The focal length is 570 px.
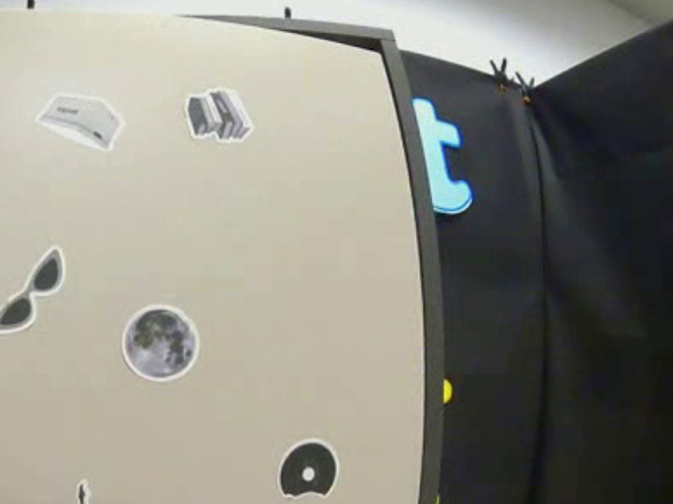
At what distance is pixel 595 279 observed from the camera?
1191 millimetres

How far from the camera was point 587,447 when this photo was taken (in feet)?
3.575

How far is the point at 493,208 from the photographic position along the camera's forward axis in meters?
1.284

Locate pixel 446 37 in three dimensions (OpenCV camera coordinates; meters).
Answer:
(0.333, -0.658, 1.407)

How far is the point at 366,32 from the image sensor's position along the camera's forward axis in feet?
1.505

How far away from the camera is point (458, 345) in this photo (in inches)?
45.06

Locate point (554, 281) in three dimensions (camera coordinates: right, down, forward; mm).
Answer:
(521, 49, 1292)

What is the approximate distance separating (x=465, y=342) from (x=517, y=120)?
701 mm

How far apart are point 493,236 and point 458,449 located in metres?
0.526

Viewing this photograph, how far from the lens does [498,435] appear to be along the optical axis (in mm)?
1148

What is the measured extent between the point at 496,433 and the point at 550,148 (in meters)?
0.805

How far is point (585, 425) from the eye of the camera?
43.93 inches

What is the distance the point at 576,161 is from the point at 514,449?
2.528ft

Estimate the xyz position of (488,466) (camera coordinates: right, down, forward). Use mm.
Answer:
(354, 492, 1123)

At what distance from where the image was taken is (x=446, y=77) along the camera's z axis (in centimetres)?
136.0

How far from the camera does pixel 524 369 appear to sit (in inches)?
47.81

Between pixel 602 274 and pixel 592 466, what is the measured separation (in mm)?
458

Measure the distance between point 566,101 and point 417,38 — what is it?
0.397m
